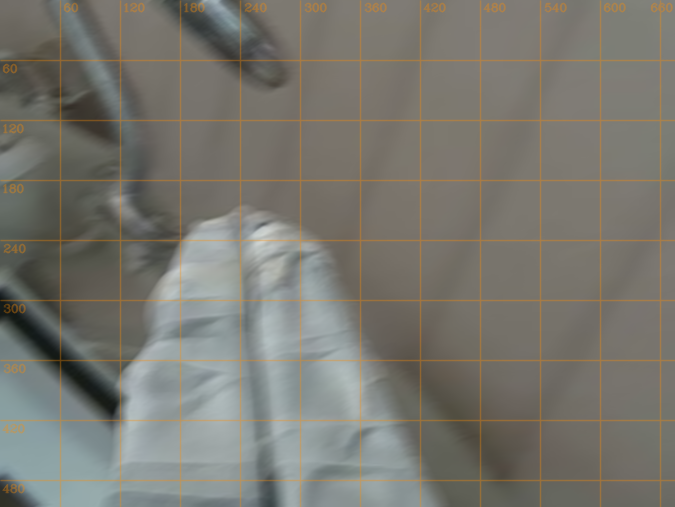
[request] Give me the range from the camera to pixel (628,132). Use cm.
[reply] About 33.8 cm
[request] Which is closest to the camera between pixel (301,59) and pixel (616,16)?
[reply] Pixel (616,16)
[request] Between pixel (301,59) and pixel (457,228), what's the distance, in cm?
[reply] About 14.1 cm
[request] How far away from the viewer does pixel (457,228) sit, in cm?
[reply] About 41.5 cm
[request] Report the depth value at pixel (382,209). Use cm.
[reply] About 45.4 cm
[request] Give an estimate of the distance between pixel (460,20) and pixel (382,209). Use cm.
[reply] About 11.3 cm
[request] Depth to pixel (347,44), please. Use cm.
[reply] About 44.1 cm
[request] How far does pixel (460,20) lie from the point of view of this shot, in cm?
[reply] About 38.5 cm
